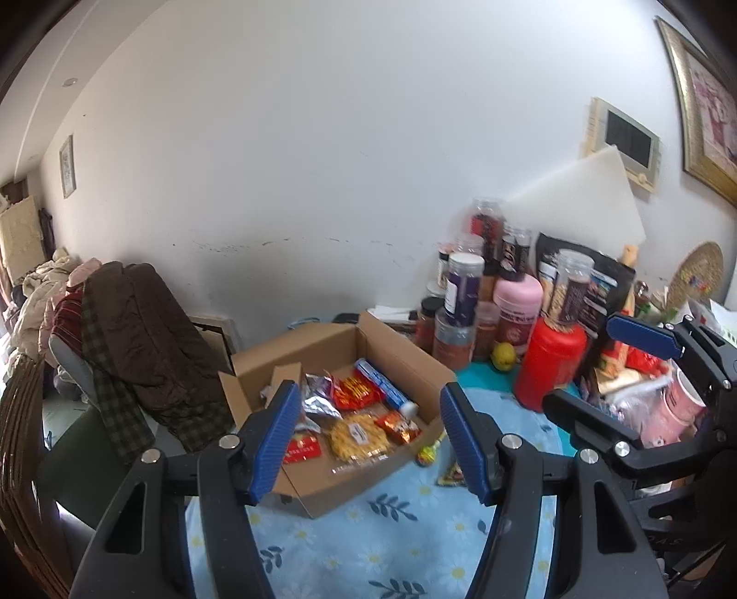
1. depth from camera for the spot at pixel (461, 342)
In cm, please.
48.2 cm
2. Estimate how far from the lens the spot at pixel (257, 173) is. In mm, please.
632 mm
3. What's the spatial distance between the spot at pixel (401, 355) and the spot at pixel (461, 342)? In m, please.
0.126 m
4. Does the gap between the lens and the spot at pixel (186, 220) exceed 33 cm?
yes
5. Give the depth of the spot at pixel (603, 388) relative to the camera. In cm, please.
36.2 cm
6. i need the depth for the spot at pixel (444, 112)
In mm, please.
462 mm
